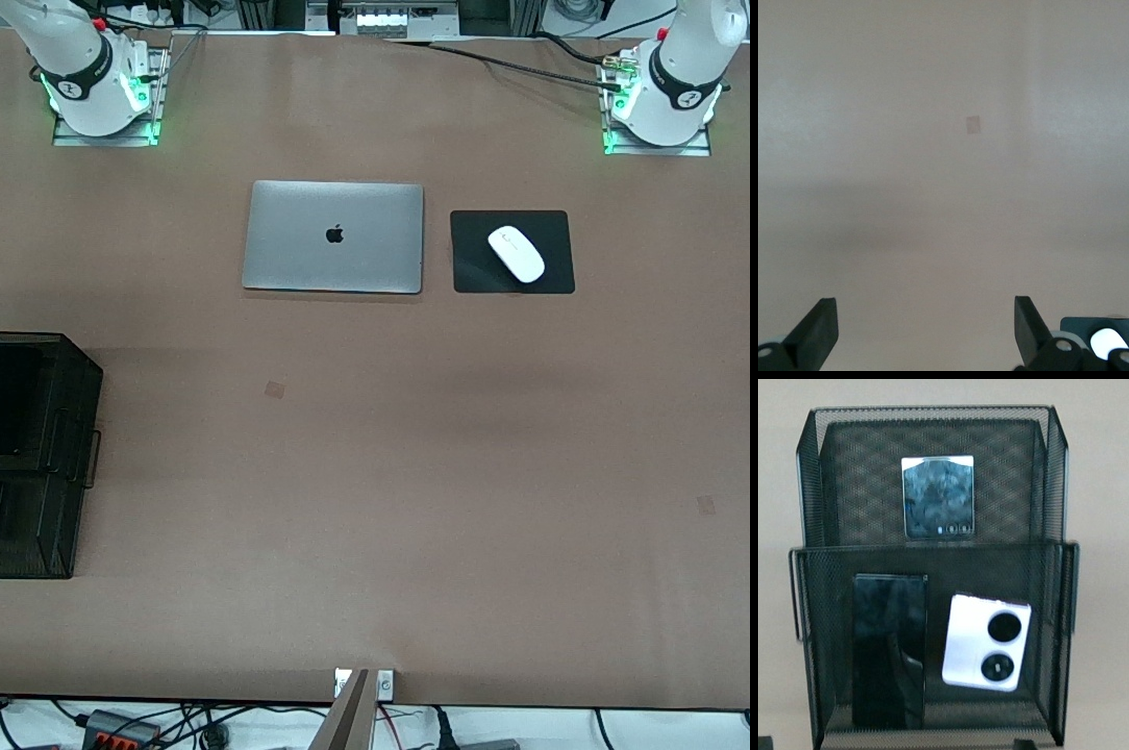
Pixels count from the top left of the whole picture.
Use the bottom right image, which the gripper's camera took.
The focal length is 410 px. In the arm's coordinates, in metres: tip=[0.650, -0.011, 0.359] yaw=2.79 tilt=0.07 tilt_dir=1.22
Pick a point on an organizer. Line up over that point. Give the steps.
Organizer: at (807, 503)
Spot straight below the gripper: (909, 617)
Error right in the image ≈ -0.096 m
Error up in the image ≈ 0.111 m
Image right, in the arm's axes = (cos(yaw), sin(yaw)) = (cos(2.79), sin(2.79)) = (-0.939, 0.344)
Image up, in the arm's axes = (-sin(yaw), cos(yaw)) = (-0.344, -0.939)
Move = error right × image right + error up × image up = -0.096 × (-0.939, 0.344) + 0.111 × (-0.344, -0.939) = (0.052, -0.137) m
New position = tip + move = (0.650, -0.011) + (0.052, -0.137) = (0.702, -0.148) m
Distance to move = √(0.052² + (-0.137)²) = 0.147 m
Lined up to begin with (within 0.02 m)? 0.147 ≥ 0.02, so no
